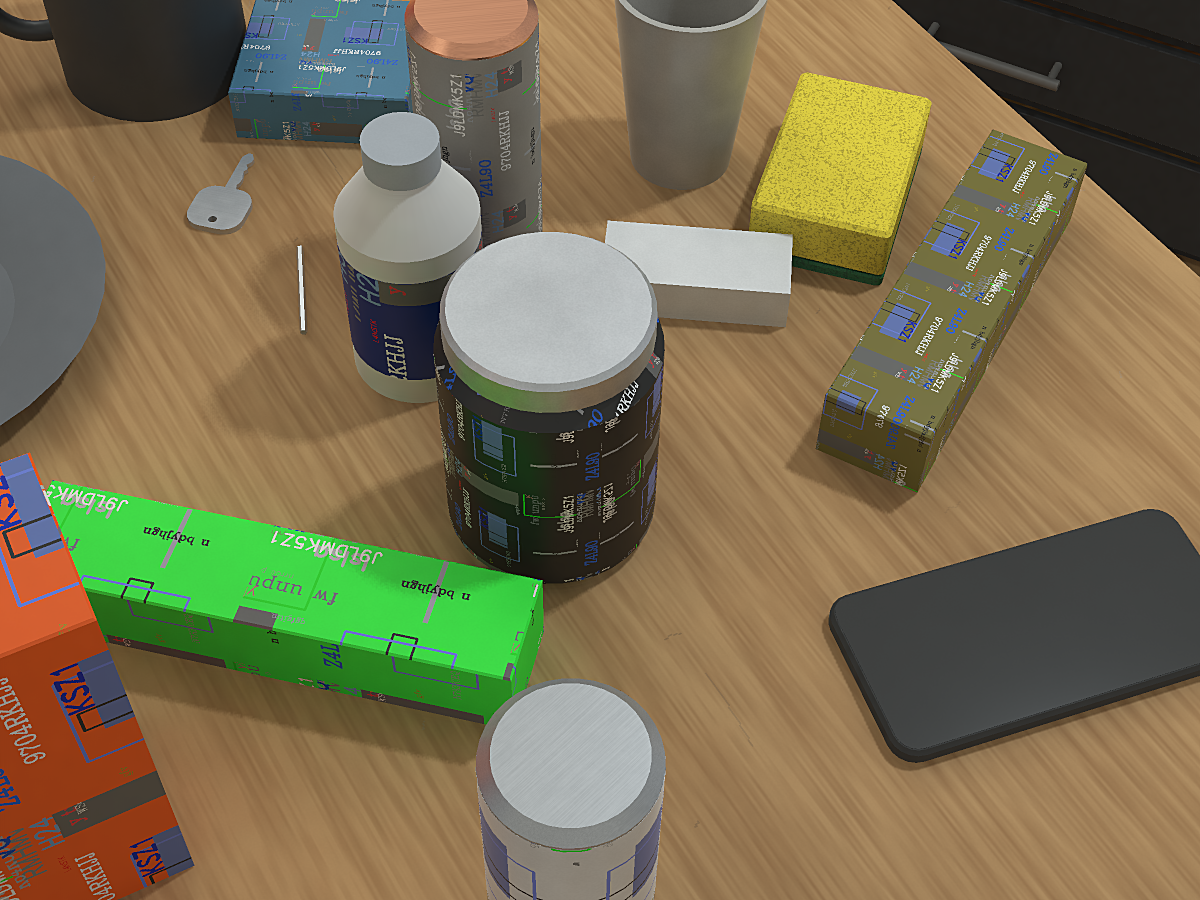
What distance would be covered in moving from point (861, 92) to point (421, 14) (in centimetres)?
23.1

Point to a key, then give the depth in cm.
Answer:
(223, 204), 80.0 cm

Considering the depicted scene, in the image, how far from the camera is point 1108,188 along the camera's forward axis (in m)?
1.779

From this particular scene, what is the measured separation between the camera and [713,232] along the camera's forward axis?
0.767 metres

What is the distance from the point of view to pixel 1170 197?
1.750 meters

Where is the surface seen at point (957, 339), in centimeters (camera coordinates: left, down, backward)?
(-14.6, -4.5, -70.9)

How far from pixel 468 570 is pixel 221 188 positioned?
0.270m

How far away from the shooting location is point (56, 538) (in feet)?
1.619

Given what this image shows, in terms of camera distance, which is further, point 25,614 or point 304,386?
point 304,386

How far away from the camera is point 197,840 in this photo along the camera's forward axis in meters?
0.608

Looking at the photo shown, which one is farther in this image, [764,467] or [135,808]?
[764,467]

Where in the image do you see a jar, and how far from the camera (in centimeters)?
[550,405], 59.0 centimeters

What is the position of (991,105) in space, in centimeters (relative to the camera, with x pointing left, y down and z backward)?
(-19.3, -17.0, -85.4)

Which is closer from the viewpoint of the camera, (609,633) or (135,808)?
(135,808)

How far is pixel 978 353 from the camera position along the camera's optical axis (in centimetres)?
70.5

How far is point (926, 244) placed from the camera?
743mm

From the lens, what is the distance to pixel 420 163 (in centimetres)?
64.8

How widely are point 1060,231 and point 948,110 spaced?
0.332 ft

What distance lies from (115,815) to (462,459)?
0.173 meters
